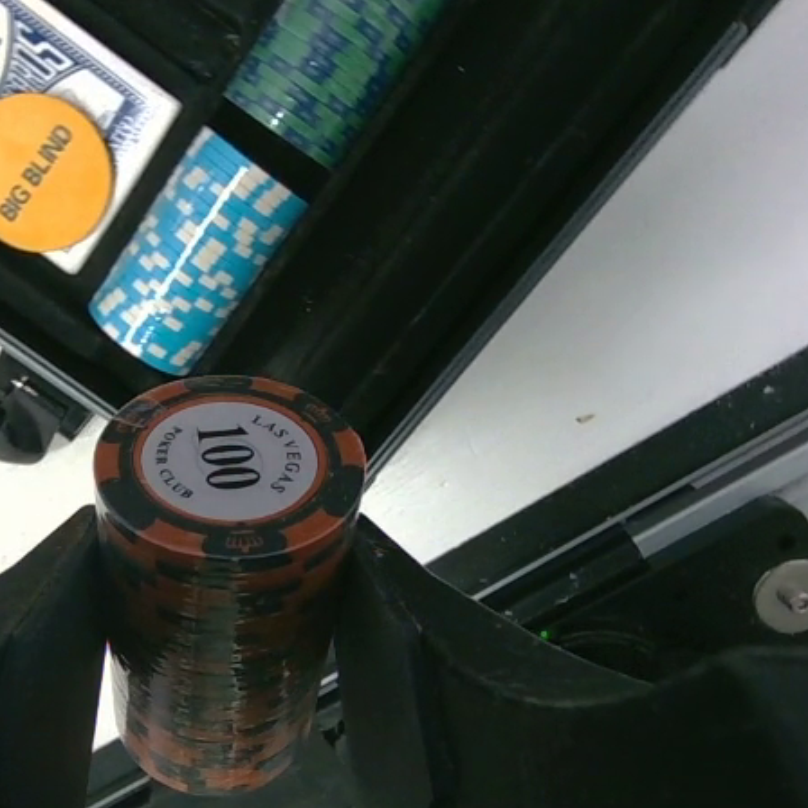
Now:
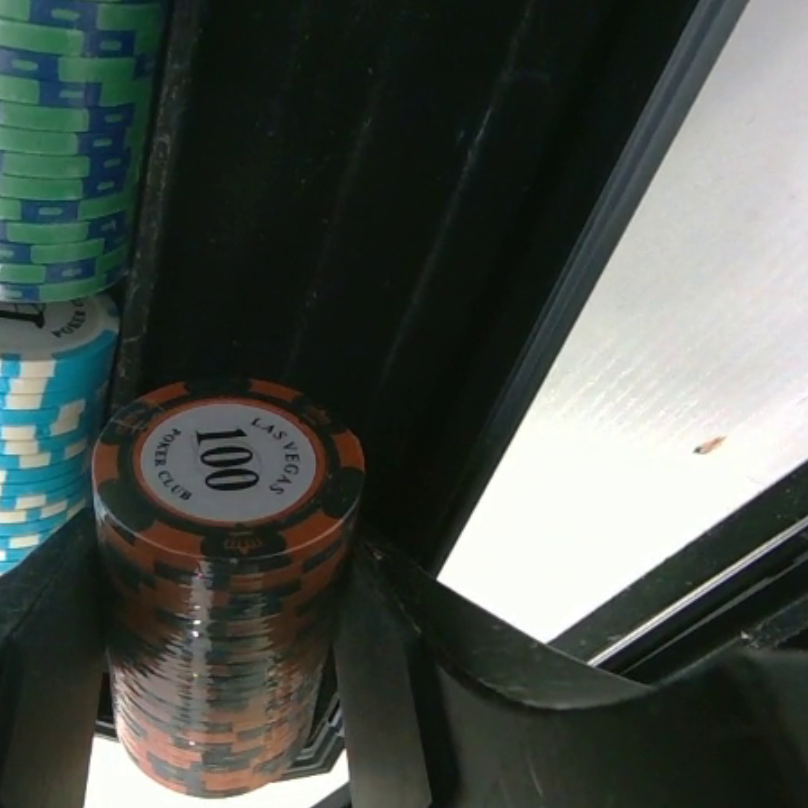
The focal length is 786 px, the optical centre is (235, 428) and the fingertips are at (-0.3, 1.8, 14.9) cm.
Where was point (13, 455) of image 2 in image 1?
[236, 240]
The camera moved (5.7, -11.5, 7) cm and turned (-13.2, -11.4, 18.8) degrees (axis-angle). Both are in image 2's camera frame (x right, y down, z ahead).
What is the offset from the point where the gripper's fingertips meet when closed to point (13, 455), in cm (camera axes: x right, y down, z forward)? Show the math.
Match in image 1: (236, 240)
Lens distortion: small
Corrected for the turn = (236, 240) rotated by (13.2, 11.4, -18.8) degrees = (300, 17)
Parallax in y = 17 − 455 = -438 px
Pixels from centre = 17 − 428 = -411 px
Depth = (focal length × move down − pixels from centre × move ahead) ÷ parallax = (786 × (-11.5) − (-411) × 7) ÷ (-438) = (-9039 − (-2877)) ÷ (-438) = -6162 ÷ (-438) = 14.1 cm
Right of the camera = (x − centre x) × depth ÷ focal length = (13 − 235) × 14.1 ÷ 786 = -4.0 cm
Down from the camera = (y − centre y) × depth ÷ focal length = (455 − 428) × 14.1 ÷ 786 = 0.5 cm
From the fingertips = (right, down, depth) − fingertips = (-4.0, 0.5, 14.1) − (-0.3, 1.8, 14.9) = (-3.7, -1.3, -0.8) cm
Between the fingers? maybe
